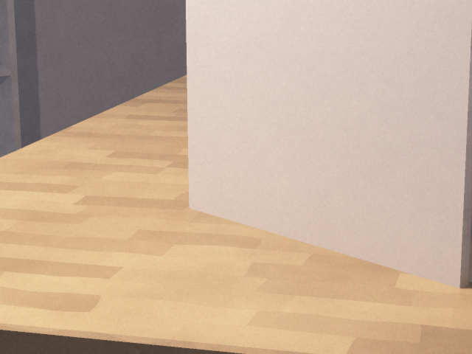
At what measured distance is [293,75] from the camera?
0.538 meters

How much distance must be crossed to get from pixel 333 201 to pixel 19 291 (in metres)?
0.159

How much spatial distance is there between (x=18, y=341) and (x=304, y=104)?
18.8cm

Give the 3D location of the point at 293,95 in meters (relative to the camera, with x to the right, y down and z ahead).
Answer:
(0.029, -0.041, 0.540)

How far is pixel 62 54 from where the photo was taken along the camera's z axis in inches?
113.09

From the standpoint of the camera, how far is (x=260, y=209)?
573mm

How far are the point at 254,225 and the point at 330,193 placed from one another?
0.062m

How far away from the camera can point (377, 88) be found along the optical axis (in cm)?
49.8

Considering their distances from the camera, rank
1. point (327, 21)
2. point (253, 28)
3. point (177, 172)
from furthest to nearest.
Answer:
1. point (177, 172)
2. point (253, 28)
3. point (327, 21)

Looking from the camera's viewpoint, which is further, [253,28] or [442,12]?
[253,28]

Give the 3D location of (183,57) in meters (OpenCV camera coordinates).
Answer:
(-0.152, -0.345, 3.073)

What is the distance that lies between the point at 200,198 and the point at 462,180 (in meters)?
0.185

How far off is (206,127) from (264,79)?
5.7cm

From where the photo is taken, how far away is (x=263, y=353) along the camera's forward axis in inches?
16.23

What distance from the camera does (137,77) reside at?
3.006 m

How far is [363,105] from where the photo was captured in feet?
1.661

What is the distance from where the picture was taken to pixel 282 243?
550mm

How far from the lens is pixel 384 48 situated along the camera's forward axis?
49.1 cm

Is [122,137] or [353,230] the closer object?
[353,230]

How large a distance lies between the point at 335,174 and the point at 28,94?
2.402 metres

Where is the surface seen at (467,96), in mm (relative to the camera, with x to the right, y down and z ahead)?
(100, -34, 461)

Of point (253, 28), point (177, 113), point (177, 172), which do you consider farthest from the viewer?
point (177, 113)
